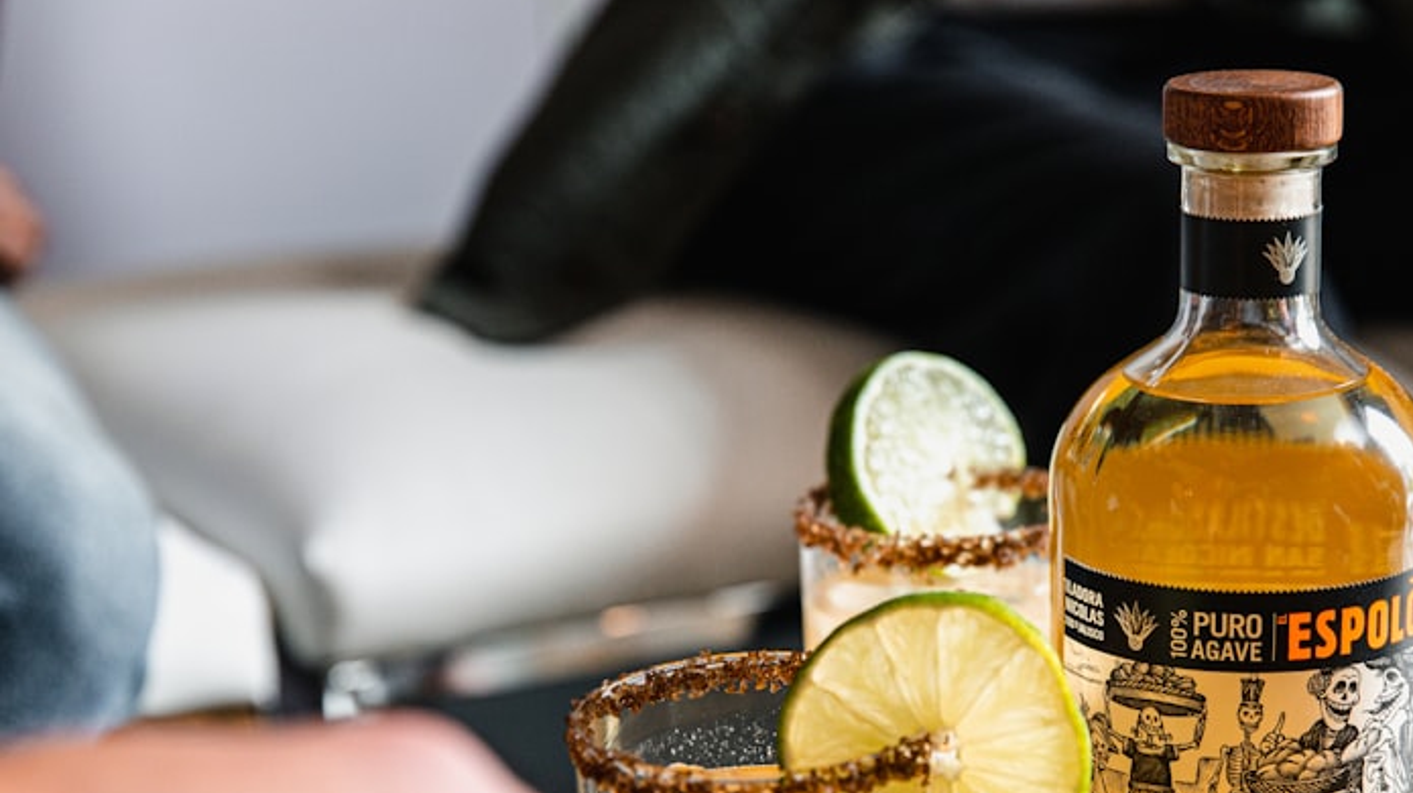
Okay, and how long is the wooden cap (mm)? Return JSON.
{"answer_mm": 38}
Determine the distance from the wooden cap seen at (1253, 110) to the glass bottle seen at (1247, 608). (in mm) Return JSON.
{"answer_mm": 110}
